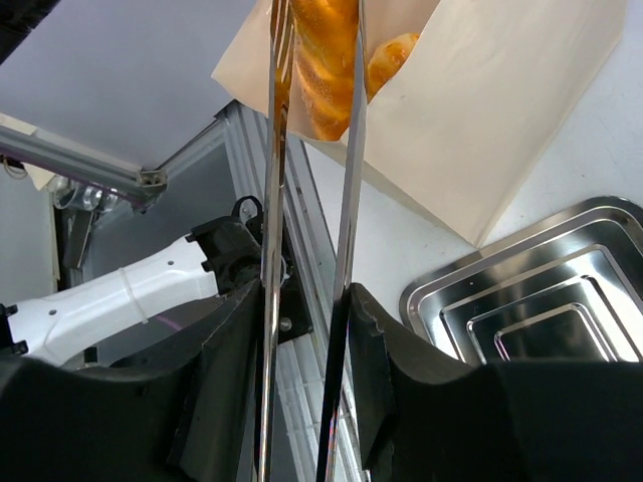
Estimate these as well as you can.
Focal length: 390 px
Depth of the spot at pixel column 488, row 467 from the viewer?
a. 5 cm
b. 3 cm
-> b
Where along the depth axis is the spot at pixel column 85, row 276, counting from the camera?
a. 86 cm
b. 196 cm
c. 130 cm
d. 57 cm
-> a
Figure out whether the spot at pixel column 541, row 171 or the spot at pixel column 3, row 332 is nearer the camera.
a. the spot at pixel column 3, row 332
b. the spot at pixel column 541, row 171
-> a
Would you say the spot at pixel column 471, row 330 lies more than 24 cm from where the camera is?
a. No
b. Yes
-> b
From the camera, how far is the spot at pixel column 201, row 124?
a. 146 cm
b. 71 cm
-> b
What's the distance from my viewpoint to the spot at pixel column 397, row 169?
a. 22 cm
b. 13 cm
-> a
